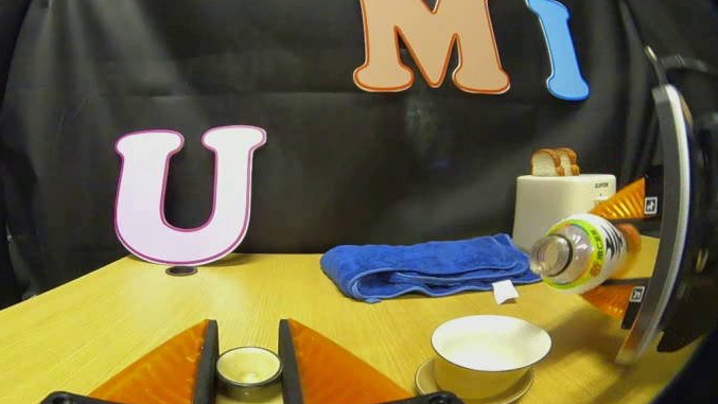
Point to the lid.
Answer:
(248,368)

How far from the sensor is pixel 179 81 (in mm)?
629

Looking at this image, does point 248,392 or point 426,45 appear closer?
point 248,392

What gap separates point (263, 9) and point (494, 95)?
568 mm

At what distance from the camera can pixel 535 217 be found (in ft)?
2.155

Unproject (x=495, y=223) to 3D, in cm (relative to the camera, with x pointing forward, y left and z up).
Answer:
(78.3, -33.8, -6.3)

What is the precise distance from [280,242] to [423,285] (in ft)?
1.152

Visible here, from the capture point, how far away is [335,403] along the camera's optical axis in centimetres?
7.7

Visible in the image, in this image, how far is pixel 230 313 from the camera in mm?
388

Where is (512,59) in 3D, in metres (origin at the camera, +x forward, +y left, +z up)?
(0.724, -0.414, 0.372)

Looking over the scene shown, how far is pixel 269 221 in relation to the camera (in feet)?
2.300

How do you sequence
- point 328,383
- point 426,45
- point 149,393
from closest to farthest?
1. point 149,393
2. point 328,383
3. point 426,45

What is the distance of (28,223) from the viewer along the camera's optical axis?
19.32 inches

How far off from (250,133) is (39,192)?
51.7 centimetres

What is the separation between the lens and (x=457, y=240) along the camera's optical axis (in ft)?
2.553

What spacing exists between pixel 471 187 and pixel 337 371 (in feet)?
2.367

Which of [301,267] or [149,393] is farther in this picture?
[301,267]

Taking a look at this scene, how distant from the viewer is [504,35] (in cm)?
70.9
